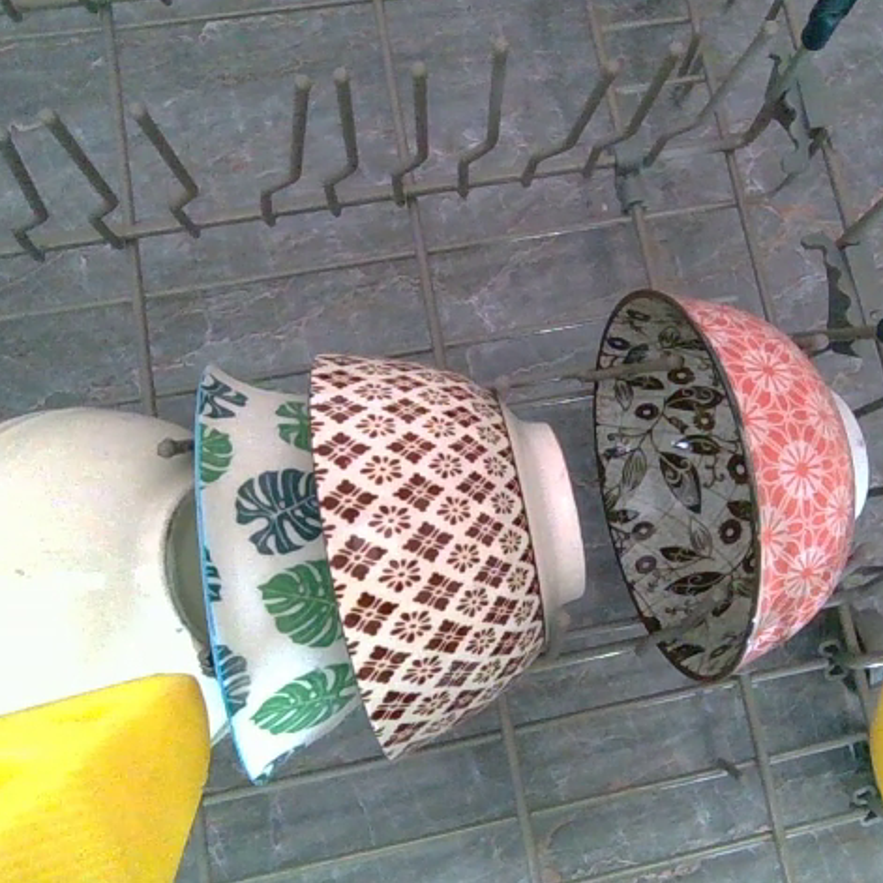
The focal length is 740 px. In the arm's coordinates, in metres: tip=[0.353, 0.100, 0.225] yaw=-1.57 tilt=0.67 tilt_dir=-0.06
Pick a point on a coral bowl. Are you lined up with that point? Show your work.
Coral bowl: pixel (777, 460)
Spot straight below the gripper: (525, 652)
Offset right in the picture ≈ 0.058 m
Offset up in the picture ≈ 0.044 m
Picture right, in the arm's axes = (cos(yaw), sin(yaw)) = (cos(-1.57), sin(-1.57)) = (0.001, -1.000)
Picture up, in the arm's axes = (-sin(yaw), cos(yaw)) = (1.000, 0.001)
Move = offset right × picture right + offset up × picture up = 0.058 × (0.001, -1.000) + 0.044 × (1.000, 0.001) = (0.044, -0.058) m
Target = tip + move = (0.353, 0.100) + (0.044, -0.058) = (0.397, 0.042) m
Length of the move = √(0.044² + (-0.058)²) = 0.073 m
Lined up (within 0.02 m)? 0.073 ≥ 0.02, so no
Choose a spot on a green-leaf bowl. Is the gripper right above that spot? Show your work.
Green-leaf bowl: pixel (261, 610)
Spot straight below the gripper: (525, 652)
Offset right in the picture ≈ -0.062 m
Offset up in the picture ≈ 0.010 m
Picture right, in the arm's axes = (cos(yaw), sin(yaw)) = (cos(-1.57), sin(-1.57)) = (0.001, -1.000)
Picture up, in the arm's axes = (-sin(yaw), cos(yaw)) = (1.000, 0.001)
Move = offset right × picture right + offset up × picture up = -0.062 × (0.001, -1.000) + 0.010 × (1.000, 0.001) = (0.010, 0.062) m
Target = tip + move = (0.353, 0.100) + (0.010, 0.062) = (0.363, 0.162) m
Length of the move = √(0.010² + 0.062²) = 0.063 m
Lined up (within 0.02 m)? 0.063 ≥ 0.02, so no
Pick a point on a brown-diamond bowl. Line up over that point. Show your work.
Brown-diamond bowl: pixel (430, 572)
Spot straight below the gripper: (525, 652)
Offset right in the picture ≈ -0.022 m
Offset up in the picture ≈ 0.019 m
Picture right, in the arm's axes = (cos(yaw), sin(yaw)) = (cos(-1.57), sin(-1.57)) = (0.001, -1.000)
Picture up, in the arm's axes = (-sin(yaw), cos(yaw)) = (1.000, 0.001)
Move = offset right × picture right + offset up × picture up = -0.022 × (0.001, -1.000) + 0.019 × (1.000, 0.001) = (0.019, 0.022) m
Target = tip + move = (0.353, 0.100) + (0.019, 0.022) = (0.372, 0.122) m
Length of the move = √(0.019² + 0.022²) = 0.029 m
Already lined up (within 0.02 m)? 0.029 ≥ 0.02, so no
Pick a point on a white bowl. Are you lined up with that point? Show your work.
White bowl: pixel (45, 553)
Spot straight below the gripper: (525, 652)
Offset right in the picture ≈ -0.114 m
Offset up in the picture ≈ 0.023 m
Picture right, in the arm's axes = (cos(yaw), sin(yaw)) = (cos(-1.57), sin(-1.57)) = (0.001, -1.000)
Picture up, in the arm's axes = (-sin(yaw), cos(yaw)) = (1.000, 0.001)
Move = offset right × picture right + offset up × picture up = -0.114 × (0.001, -1.000) + 0.023 × (1.000, 0.001) = (0.023, 0.114) m
Target = tip + move = (0.353, 0.100) + (0.023, 0.114) = (0.376, 0.214) m
Length of the move = √(0.023² + 0.114²) = 0.116 m
Lined up (within 0.02 m)? 0.116 ≥ 0.02, so no
